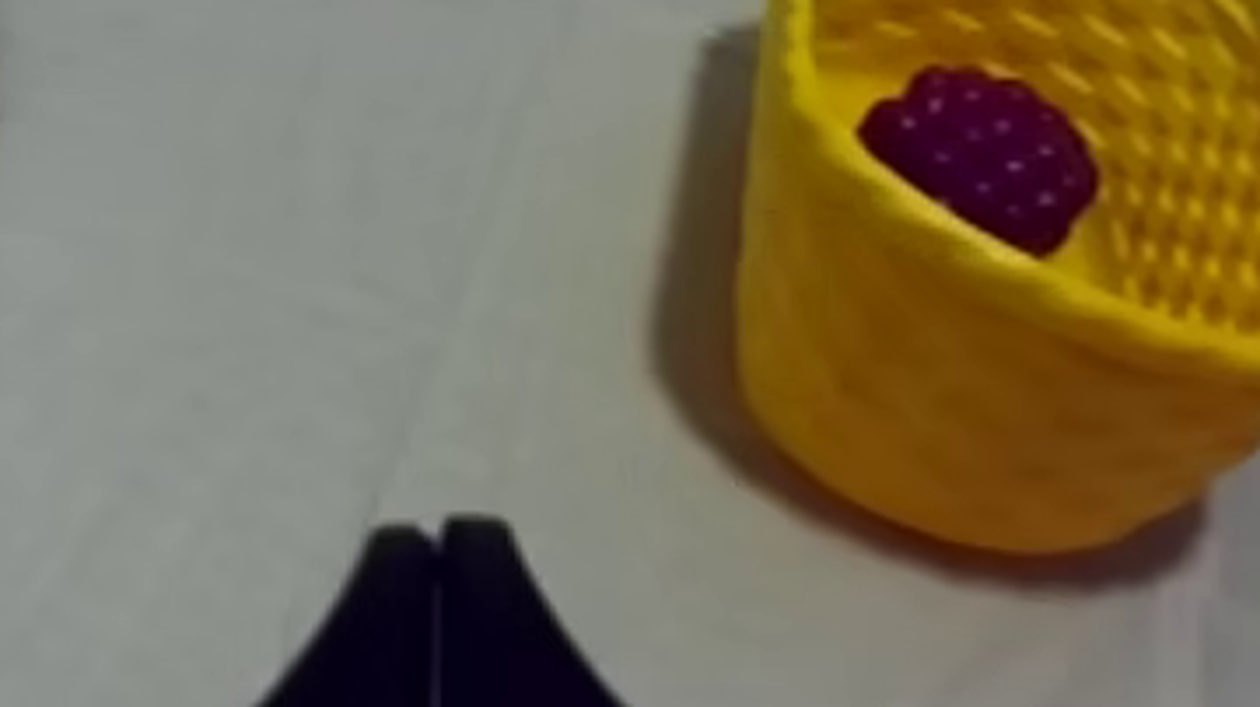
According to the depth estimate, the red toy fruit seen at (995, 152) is 0.394 m from the camera.
